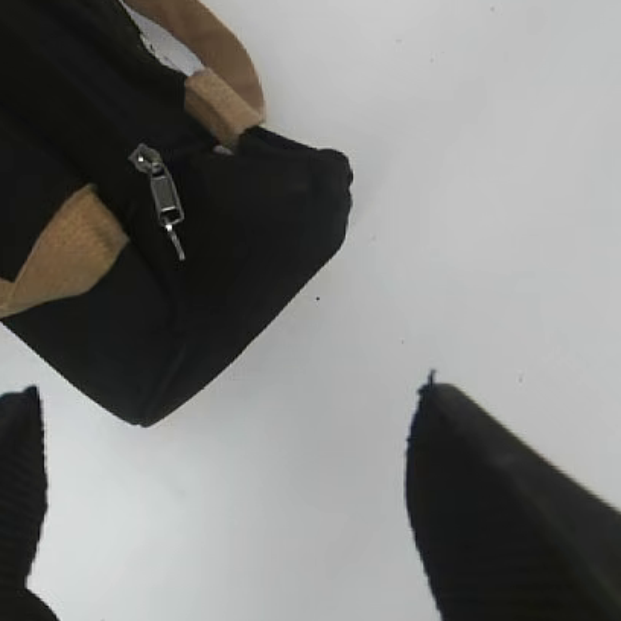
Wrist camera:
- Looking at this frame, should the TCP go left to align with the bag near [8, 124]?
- yes
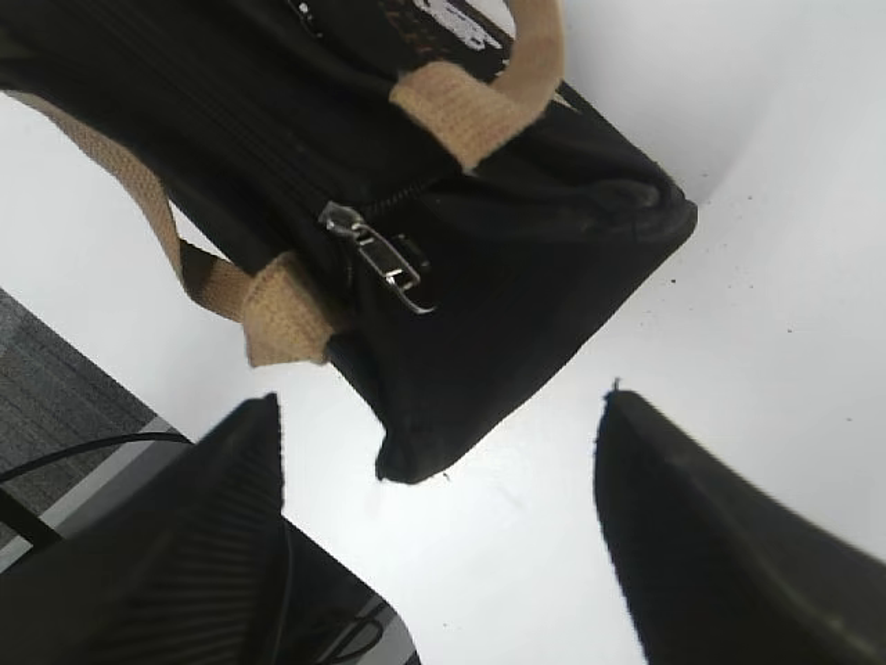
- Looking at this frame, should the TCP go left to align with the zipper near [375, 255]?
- yes
